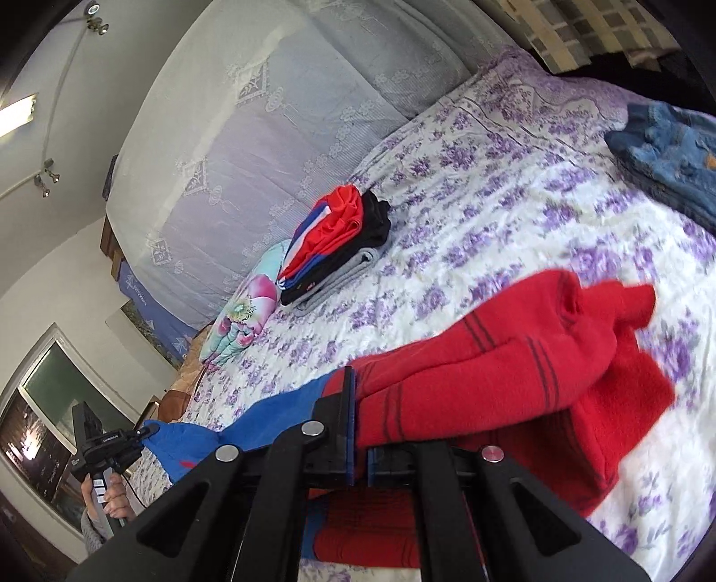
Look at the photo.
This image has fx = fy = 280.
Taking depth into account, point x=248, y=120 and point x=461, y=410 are 102.9 cm apart.
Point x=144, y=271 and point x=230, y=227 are 67.8 cm apart.
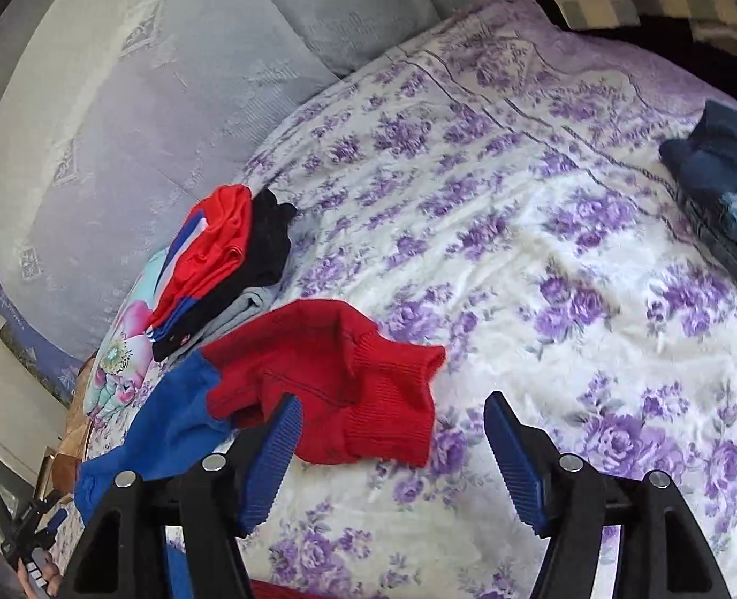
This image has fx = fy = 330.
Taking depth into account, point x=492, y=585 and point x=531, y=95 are 49.2 cm apart.
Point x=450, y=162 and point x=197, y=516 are 40.7 cm apart.
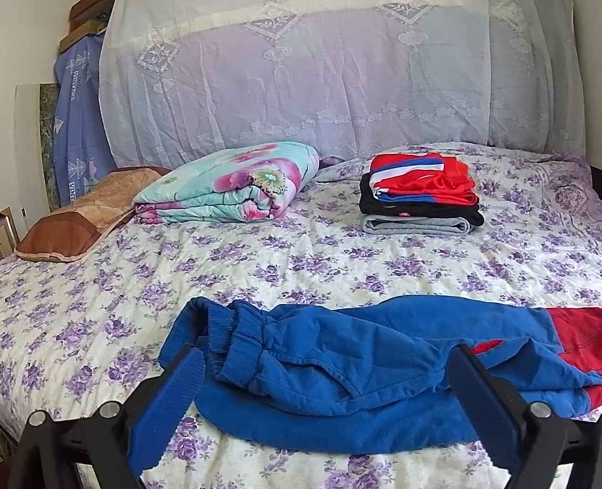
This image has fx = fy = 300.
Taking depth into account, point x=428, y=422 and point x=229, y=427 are 16.7 cm apart.
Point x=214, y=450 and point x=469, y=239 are 57.1 cm apart.
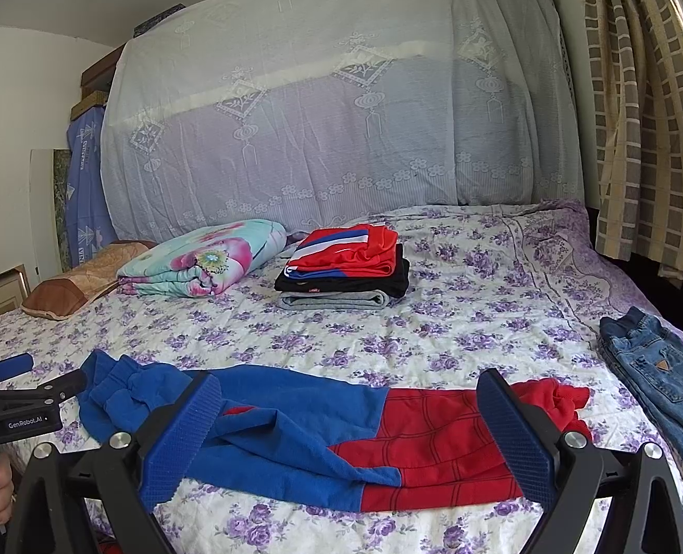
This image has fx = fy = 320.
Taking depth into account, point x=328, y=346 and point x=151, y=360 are 31.3 cm apart.
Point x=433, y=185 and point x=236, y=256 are 60.7 cm apart.
